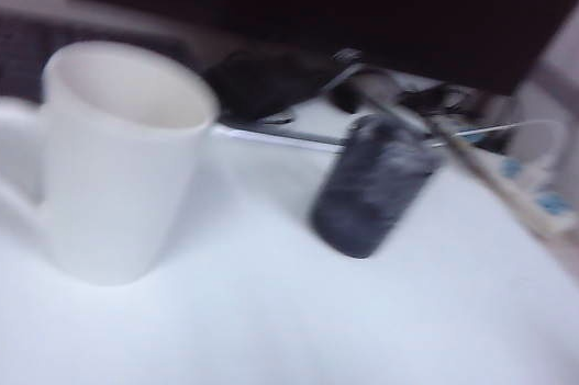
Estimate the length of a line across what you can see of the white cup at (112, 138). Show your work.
Actual size ≈ 13.0 cm
Opposite edges: (27, 223), (184, 68)
Size in the image = √((184 - 27)² + (223 - 68)²) = 221 px
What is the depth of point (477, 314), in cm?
43.7
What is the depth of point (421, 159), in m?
0.38
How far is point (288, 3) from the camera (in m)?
0.46
